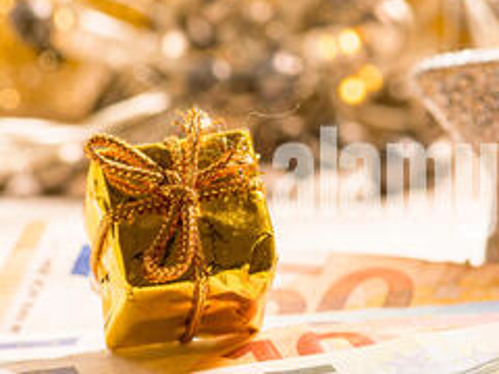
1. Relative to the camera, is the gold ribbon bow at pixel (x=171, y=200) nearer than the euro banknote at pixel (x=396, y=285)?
Yes
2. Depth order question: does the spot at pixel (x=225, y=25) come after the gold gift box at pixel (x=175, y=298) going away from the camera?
Yes
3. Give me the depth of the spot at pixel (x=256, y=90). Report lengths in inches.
The depth is 12.8 in.
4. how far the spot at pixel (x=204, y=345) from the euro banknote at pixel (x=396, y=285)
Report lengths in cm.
Roughly 4.6 cm in a straight line.
